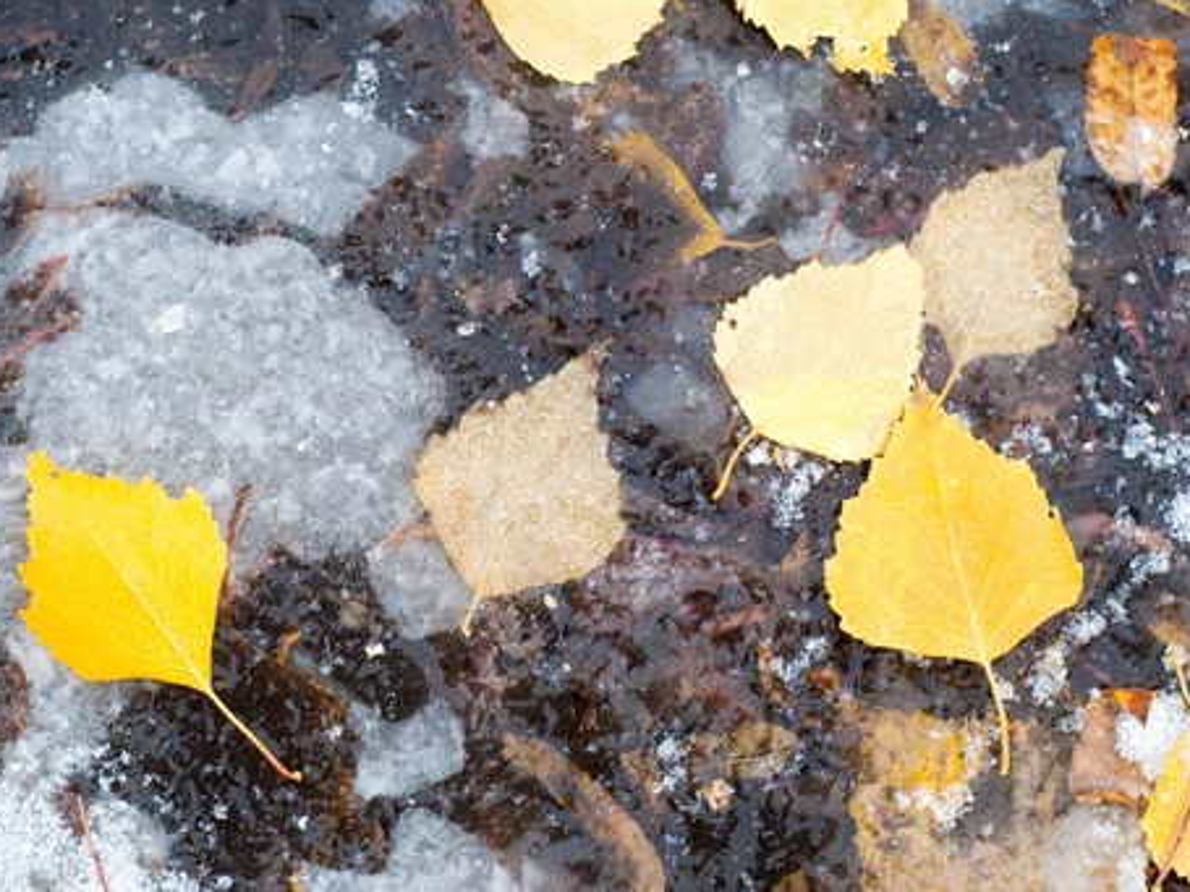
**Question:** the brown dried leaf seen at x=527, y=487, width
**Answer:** ~0.039 m

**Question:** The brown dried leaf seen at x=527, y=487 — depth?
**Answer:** ~0.396 m

